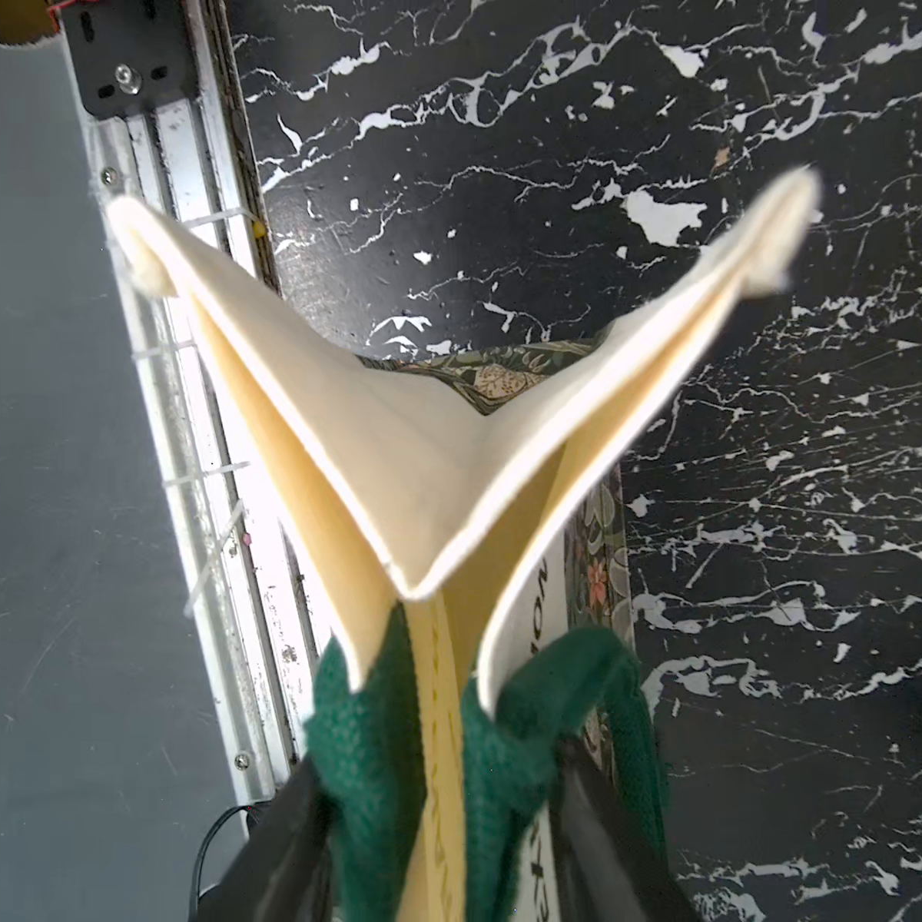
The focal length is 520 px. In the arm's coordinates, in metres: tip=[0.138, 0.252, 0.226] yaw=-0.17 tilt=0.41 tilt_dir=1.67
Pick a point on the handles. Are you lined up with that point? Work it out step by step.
Handles: pixel (369, 717)
Where the gripper would land: (449, 762)
Gap right in the image ≈ -0.008 m
Gap up in the image ≈ 0.020 m
Image right, in the arm's axes = (cos(yaw), sin(yaw)) = (cos(-0.17), sin(-0.17)) = (0.986, -0.169)
Image up, in the arm's axes = (-sin(yaw), cos(yaw)) = (0.169, 0.986)
Move = gap right × image right + gap up × image up = -0.008 × (0.986, -0.169) + 0.020 × (0.169, 0.986) = (-0.005, 0.021) m
New position = tip + move = (0.138, 0.252) + (-0.005, 0.021) = (0.133, 0.273) m
Distance to move = √((-0.005)² + 0.021²) = 0.022 m
Lined up (within 0.02 m)? 0.022 ≥ 0.02, so no
